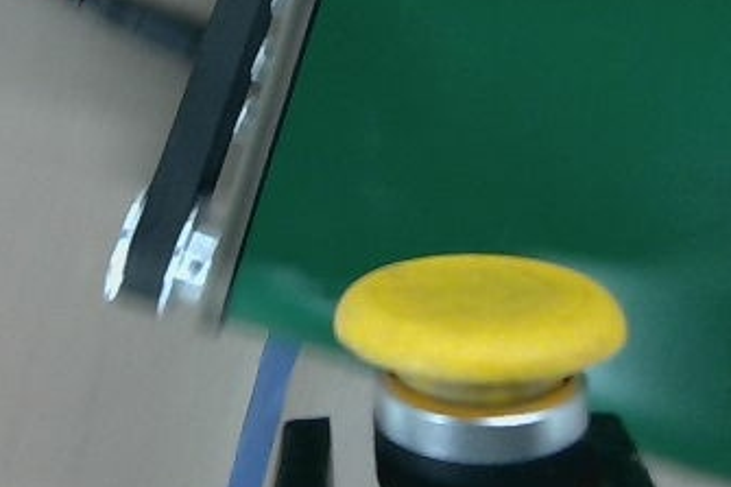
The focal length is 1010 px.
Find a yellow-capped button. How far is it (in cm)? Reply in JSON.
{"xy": [463, 324], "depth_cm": 13.2}
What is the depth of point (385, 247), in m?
0.222
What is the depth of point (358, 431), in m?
0.299
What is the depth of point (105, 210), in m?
0.298
